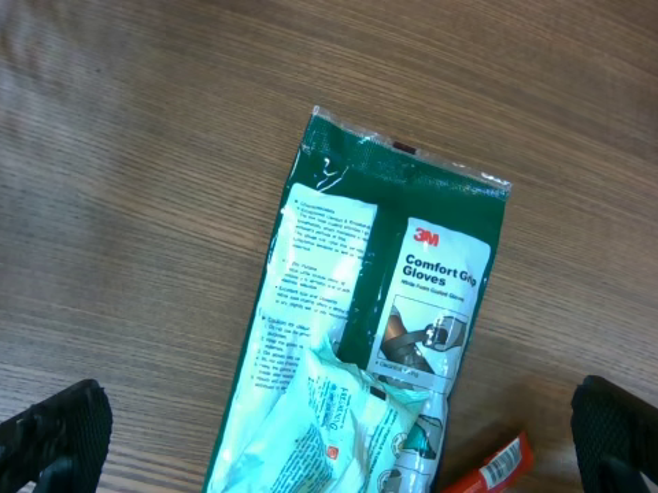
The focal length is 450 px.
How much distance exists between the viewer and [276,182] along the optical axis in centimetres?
26.6

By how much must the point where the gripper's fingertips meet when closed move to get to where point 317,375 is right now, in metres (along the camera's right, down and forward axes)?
(-0.008, 0.031, 0.128)

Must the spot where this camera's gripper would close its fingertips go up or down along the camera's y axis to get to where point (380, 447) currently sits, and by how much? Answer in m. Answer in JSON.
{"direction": "down", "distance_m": 0.066}

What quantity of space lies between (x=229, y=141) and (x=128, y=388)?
0.489 feet

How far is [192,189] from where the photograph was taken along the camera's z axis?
10.14 inches

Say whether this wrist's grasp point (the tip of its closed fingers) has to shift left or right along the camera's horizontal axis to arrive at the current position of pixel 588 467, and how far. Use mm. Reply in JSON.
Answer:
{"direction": "right", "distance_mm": 49}

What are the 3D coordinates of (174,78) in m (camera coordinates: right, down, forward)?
(-0.090, -0.098, 0.261)

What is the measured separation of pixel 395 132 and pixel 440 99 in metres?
0.040

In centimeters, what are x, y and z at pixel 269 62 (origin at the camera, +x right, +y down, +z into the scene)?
(-3.6, -11.2, 27.1)

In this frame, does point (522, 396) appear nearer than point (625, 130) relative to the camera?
Yes

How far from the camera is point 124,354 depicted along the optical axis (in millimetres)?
245

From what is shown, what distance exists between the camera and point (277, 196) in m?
0.265

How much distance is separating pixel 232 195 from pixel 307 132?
0.187 feet

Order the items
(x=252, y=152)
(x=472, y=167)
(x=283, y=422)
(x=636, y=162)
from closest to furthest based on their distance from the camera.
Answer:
(x=283, y=422), (x=252, y=152), (x=472, y=167), (x=636, y=162)

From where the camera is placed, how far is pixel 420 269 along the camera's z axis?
10.20 inches

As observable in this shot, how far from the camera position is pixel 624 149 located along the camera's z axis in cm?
30.8

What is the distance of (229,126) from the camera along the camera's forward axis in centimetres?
26.4

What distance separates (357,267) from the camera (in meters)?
0.254

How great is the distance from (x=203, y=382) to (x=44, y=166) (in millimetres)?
147

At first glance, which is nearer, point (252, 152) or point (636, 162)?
point (252, 152)

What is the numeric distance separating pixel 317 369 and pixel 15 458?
0.539ft

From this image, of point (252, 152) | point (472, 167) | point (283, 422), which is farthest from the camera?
point (472, 167)

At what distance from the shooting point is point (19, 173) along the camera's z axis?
0.244 m

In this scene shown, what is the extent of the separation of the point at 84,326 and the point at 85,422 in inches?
7.00

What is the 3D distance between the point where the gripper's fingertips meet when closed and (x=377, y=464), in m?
0.144

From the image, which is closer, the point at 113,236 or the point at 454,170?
the point at 113,236

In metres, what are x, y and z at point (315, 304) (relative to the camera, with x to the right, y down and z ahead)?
(-0.007, 0.032, 0.249)
